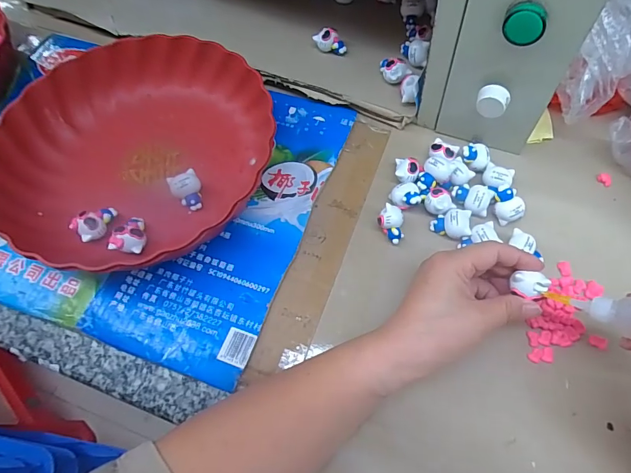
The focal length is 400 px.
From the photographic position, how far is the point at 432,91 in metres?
0.359

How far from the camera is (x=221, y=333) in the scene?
0.331 metres

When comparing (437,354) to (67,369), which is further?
(67,369)

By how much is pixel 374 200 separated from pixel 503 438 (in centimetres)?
21.3

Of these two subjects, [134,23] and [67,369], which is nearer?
[67,369]

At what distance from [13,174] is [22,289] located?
0.102 m

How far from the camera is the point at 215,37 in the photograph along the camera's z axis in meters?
0.467

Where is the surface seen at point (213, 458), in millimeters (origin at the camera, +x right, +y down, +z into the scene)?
(-60, 132, 250)

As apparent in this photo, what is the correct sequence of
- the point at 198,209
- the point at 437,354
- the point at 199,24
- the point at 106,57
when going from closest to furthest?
1. the point at 437,354
2. the point at 198,209
3. the point at 106,57
4. the point at 199,24

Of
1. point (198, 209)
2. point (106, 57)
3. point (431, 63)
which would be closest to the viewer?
point (431, 63)

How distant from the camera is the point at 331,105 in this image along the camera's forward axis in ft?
1.380

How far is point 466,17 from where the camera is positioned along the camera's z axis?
0.285 metres

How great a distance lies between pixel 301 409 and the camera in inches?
10.20

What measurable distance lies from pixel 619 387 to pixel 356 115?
1.074ft

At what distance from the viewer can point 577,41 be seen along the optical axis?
0.264m

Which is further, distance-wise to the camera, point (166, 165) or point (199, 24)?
point (199, 24)

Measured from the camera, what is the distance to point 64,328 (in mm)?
352

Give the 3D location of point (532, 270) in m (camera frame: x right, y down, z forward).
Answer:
(0.157, 0.024, 0.279)

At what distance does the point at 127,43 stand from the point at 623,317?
48.9 centimetres

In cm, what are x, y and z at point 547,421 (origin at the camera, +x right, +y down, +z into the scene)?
(16.9, 13.3, 28.2)

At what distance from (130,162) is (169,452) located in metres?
0.270

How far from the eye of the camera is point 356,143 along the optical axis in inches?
15.89

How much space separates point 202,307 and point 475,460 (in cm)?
23.5
